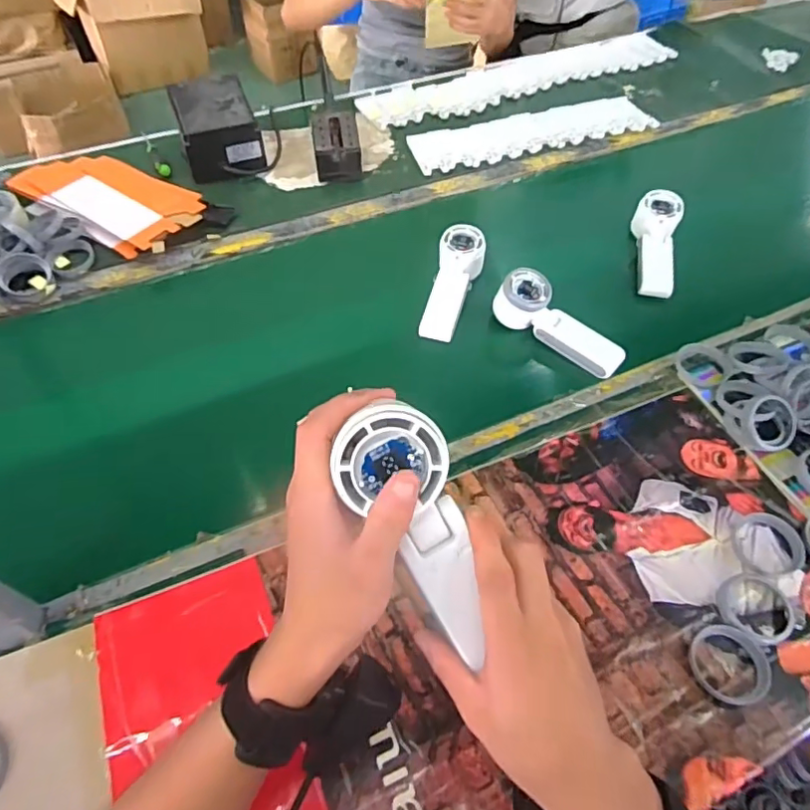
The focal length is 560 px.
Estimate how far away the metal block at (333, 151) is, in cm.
86.3
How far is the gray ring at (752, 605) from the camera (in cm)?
48.9
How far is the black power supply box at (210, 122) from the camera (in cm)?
87.5
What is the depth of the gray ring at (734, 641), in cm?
46.4
